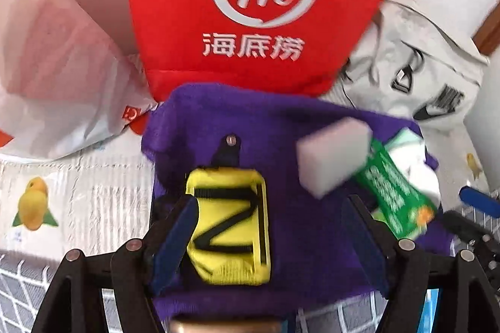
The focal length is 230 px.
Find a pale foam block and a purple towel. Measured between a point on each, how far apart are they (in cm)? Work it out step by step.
Pale foam block: at (329, 155), depth ≈ 21.1 cm
Purple towel: at (316, 269), depth ≈ 19.9 cm
Offset in the image plane ≈ 11.3 cm
Depth offset = 21.1 − 19.9 = 1.2 cm
Straight-line distance = √(offset in the image plane² + depth offset²) = √(11.3² + 1.2²) = 11.4 cm
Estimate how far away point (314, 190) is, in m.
0.229
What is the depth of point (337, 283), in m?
0.195
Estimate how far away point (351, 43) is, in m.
0.224
